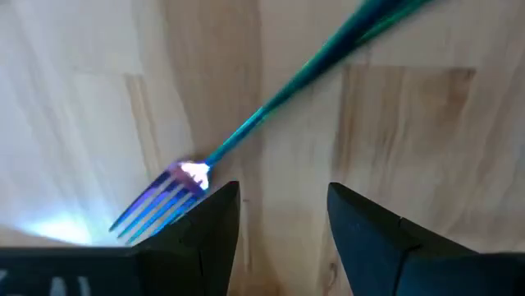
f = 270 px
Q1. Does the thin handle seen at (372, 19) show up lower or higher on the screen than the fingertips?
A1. higher

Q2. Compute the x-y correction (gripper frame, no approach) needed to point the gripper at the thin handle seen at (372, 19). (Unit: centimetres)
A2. 2.8 cm to the right and 6.7 cm up

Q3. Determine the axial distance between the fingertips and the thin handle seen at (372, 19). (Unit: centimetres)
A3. about 0.8 cm

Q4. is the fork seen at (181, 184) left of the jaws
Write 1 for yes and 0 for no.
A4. 1

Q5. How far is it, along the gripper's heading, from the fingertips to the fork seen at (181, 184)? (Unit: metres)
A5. about 0.034 m

